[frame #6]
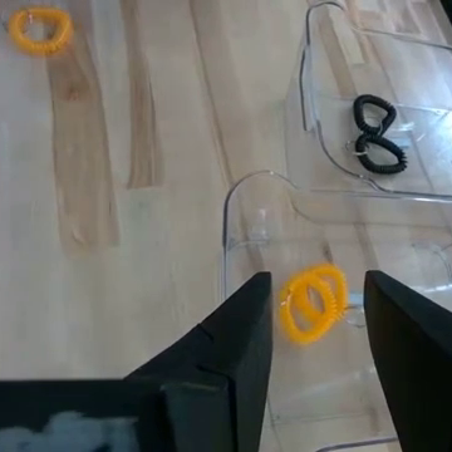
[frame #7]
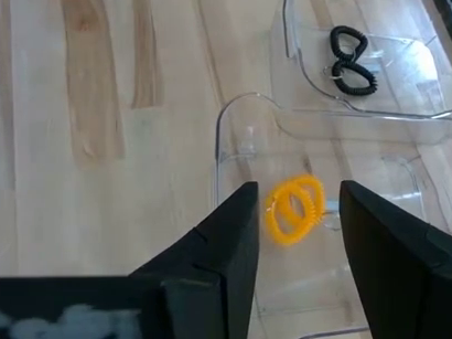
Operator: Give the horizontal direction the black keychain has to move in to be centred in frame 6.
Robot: Left
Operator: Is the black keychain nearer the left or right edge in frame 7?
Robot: Right
